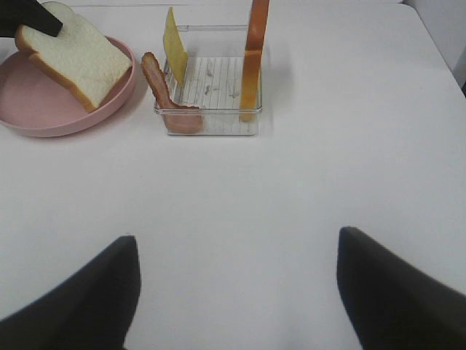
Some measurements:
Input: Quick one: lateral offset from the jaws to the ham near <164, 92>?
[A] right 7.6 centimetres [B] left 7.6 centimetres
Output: [B]
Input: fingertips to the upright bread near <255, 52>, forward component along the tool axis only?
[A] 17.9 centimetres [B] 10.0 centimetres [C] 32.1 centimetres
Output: [C]
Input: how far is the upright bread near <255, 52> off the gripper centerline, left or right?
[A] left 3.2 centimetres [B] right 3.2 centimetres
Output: [B]
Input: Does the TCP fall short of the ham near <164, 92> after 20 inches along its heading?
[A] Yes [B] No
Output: [B]
